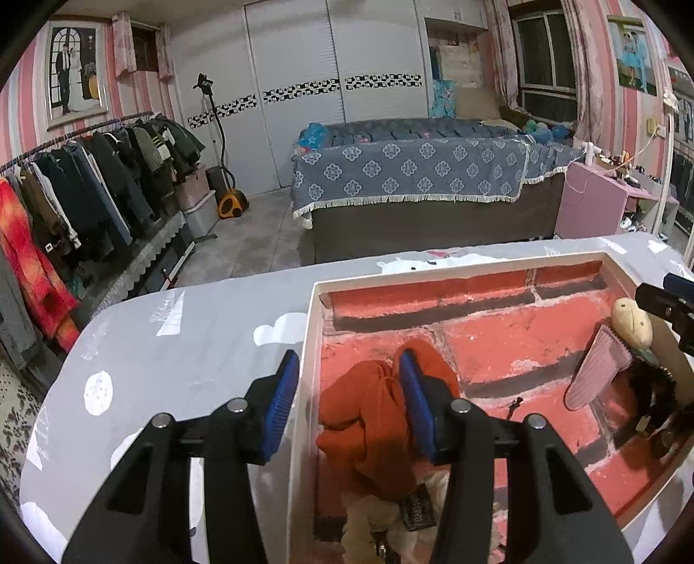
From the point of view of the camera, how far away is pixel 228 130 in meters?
2.586

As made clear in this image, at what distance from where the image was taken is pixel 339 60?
2.227m

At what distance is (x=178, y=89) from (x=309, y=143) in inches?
83.04

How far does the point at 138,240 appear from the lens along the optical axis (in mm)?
1405

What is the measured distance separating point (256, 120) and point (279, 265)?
6.769 ft

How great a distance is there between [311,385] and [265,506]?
9.0cm

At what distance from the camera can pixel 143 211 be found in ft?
3.990

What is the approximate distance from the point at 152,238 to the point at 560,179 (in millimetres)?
2842

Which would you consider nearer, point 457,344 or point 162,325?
point 457,344

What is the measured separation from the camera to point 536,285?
224 mm

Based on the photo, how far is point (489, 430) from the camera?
61 mm

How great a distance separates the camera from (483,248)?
291 millimetres

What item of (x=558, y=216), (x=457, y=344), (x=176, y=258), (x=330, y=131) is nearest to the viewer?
(x=457, y=344)

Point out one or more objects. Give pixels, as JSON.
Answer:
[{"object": "window", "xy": [548, 57]}]

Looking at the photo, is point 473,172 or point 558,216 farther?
point 558,216

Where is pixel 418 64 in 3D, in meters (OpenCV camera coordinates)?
(0.842, -2.610, 2.276)

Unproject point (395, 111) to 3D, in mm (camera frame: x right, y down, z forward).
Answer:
(578, -2061, 2665)

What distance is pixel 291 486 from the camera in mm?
100
